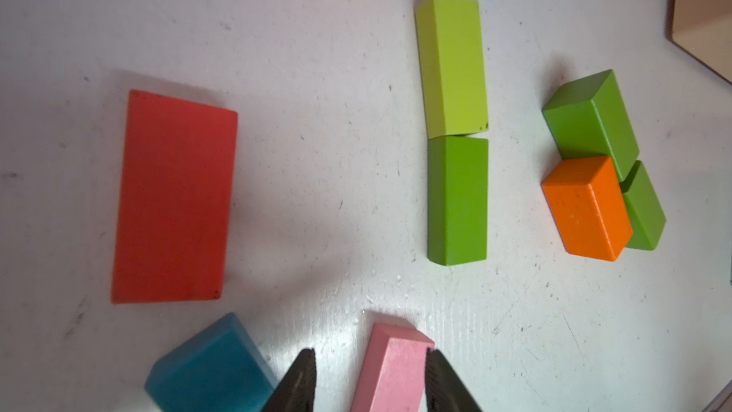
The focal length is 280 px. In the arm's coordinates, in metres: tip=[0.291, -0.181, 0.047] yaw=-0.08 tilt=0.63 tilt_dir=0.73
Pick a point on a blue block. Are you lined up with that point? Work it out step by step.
Blue block: at (211, 384)
Going straight down, the gripper lands at: (332, 324)
Offset right in the picture: about -0.049 m
Offset up in the picture: about -0.006 m
Picture right, in the arm's axes = (cos(yaw), sin(yaw)) = (cos(-0.08), sin(-0.08)) = (0.997, -0.080)
Picture up, in the arm's axes = (-sin(yaw), cos(yaw)) = (0.080, 0.997)
Move = offset right * picture right + offset up * picture up = -0.049 * (0.997, -0.080) + (-0.006) * (0.080, 0.997) = (-0.049, -0.002) m
New position = tip + move = (0.291, -0.181) + (-0.049, -0.002) = (0.242, -0.183) m
Distance to move = sqrt((-0.049)^2 + (-0.002)^2) = 0.049 m
Lined up (within 0.02 m)? 0.049 >= 0.02, so no
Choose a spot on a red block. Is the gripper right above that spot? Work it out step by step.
Red block: at (178, 156)
Going straight down, the gripper lands at: (332, 324)
Offset right in the picture: about -0.057 m
Offset up in the picture: about 0.067 m
Picture right, in the arm's axes = (cos(yaw), sin(yaw)) = (cos(-0.08), sin(-0.08)) = (0.997, -0.080)
Picture up, in the arm's axes = (-sin(yaw), cos(yaw)) = (0.080, 0.997)
Move = offset right * picture right + offset up * picture up = -0.057 * (0.997, -0.080) + 0.067 * (0.080, 0.997) = (-0.051, 0.071) m
New position = tip + move = (0.291, -0.181) + (-0.051, 0.071) = (0.240, -0.110) m
Distance to move = sqrt((-0.051)^2 + 0.071^2) = 0.087 m
Lined up (within 0.02 m)? 0.087 >= 0.02, so no
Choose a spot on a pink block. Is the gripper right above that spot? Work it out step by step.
Pink block: at (389, 389)
Going straight down, the gripper lands at: (332, 324)
Offset right in the picture: about 0.022 m
Offset up in the picture: about -0.026 m
Picture right, in the arm's axes = (cos(yaw), sin(yaw)) = (cos(-0.08), sin(-0.08)) = (0.997, -0.080)
Picture up, in the arm's axes = (-sin(yaw), cos(yaw)) = (0.080, 0.997)
Move = offset right * picture right + offset up * picture up = 0.022 * (0.997, -0.080) + (-0.026) * (0.080, 0.997) = (0.020, -0.028) m
New position = tip + move = (0.291, -0.181) + (0.020, -0.028) = (0.311, -0.209) m
Distance to move = sqrt(0.020^2 + (-0.028)^2) = 0.034 m
Lined up (within 0.02 m)? 0.034 >= 0.02, so no
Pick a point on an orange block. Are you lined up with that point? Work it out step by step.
Orange block: at (581, 188)
Going straight down, the gripper lands at: (332, 324)
Offset right in the picture: about 0.147 m
Offset up in the picture: about 0.060 m
Picture right, in the arm's axes = (cos(yaw), sin(yaw)) = (cos(-0.08), sin(-0.08)) = (0.997, -0.080)
Picture up, in the arm's axes = (-sin(yaw), cos(yaw)) = (0.080, 0.997)
Move = offset right * picture right + offset up * picture up = 0.147 * (0.997, -0.080) + 0.060 * (0.080, 0.997) = (0.151, 0.048) m
New position = tip + move = (0.291, -0.181) + (0.151, 0.048) = (0.442, -0.133) m
Distance to move = sqrt(0.151^2 + 0.048^2) = 0.158 m
Lined up (within 0.02 m)? 0.158 >= 0.02, so no
